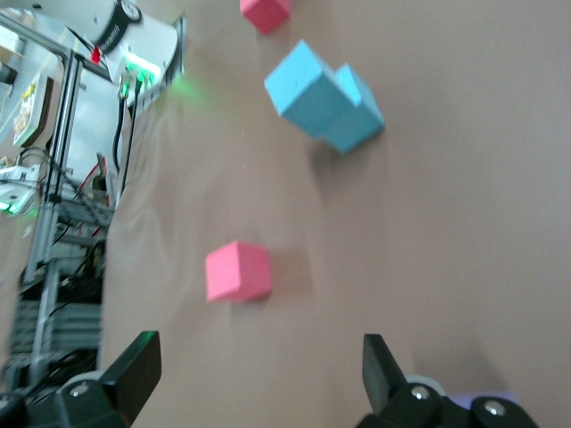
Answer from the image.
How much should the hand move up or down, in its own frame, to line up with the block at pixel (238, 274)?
The up/down move of the end effector in its own frame that lines it up with the block at pixel (238, 274) is 3.8 cm down.
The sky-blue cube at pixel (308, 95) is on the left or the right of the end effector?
The sky-blue cube at pixel (308, 95) lies to the gripper's right.
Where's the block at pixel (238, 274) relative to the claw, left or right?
To center on the block at pixel (238, 274), the arm must translate left.
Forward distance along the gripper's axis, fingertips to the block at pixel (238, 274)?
Moving straight along its axis, the tool tip reaches the level of the block at pixel (238, 274) after 24.3 cm.
